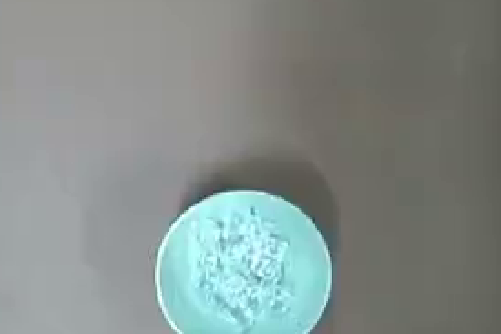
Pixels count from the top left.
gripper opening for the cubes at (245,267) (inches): 3.0
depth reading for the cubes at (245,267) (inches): 22.7
